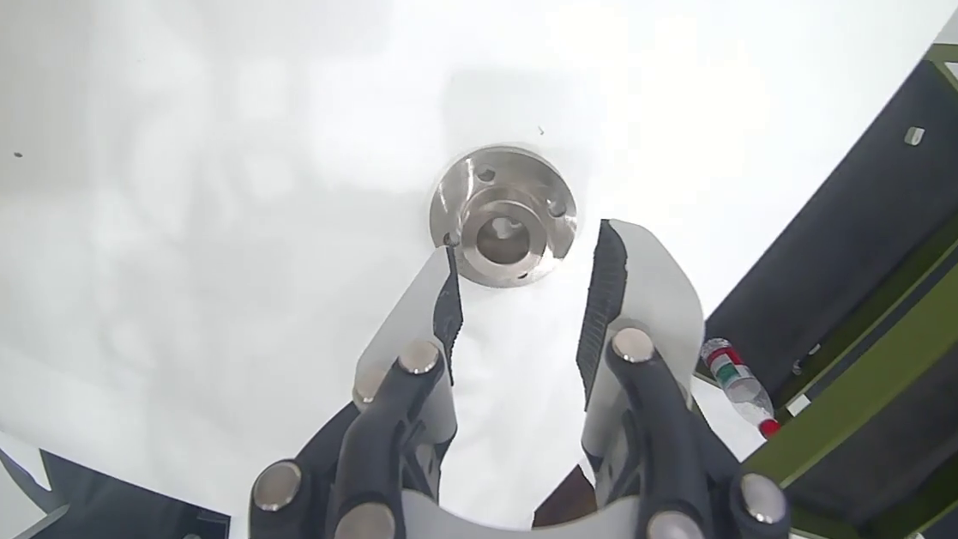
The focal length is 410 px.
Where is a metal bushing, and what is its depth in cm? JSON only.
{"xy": [505, 211], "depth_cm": 14.3}
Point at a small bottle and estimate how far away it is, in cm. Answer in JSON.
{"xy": [730, 372], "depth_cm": 76.1}
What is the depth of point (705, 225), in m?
0.167
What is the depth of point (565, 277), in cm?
17.7
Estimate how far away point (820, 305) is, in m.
0.795
